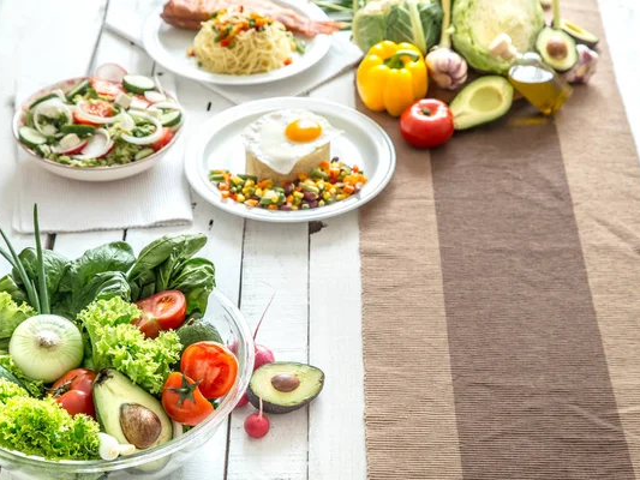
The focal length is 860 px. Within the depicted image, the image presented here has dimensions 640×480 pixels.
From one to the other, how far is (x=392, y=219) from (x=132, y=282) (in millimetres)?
887

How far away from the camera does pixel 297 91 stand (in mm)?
3017

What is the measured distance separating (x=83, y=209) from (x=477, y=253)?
1.12 meters

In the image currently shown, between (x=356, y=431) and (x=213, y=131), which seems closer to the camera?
(x=356, y=431)

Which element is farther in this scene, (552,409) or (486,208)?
(486,208)

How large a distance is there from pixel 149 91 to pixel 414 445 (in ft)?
4.69

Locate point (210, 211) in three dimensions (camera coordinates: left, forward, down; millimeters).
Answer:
(318, 2507, -82)

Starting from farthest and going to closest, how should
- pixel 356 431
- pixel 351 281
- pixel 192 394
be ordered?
pixel 351 281 → pixel 356 431 → pixel 192 394

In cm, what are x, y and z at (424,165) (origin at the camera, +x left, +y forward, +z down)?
(-33, 271, -24)

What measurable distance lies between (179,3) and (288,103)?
682 millimetres

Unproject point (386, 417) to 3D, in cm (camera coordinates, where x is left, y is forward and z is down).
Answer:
(-15, 192, 40)

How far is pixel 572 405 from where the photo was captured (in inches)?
76.9

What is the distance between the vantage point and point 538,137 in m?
2.82

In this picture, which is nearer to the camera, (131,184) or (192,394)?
(192,394)

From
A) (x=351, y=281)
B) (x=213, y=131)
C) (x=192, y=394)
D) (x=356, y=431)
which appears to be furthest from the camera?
(x=213, y=131)

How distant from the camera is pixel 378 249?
7.80 ft

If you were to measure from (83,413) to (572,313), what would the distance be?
4.12 ft

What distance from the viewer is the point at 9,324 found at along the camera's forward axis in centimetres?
168

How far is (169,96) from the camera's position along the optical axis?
2.70m

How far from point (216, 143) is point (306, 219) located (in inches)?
20.2

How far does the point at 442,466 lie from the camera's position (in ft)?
5.98

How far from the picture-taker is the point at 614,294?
2244mm

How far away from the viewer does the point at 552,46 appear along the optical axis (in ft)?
9.87
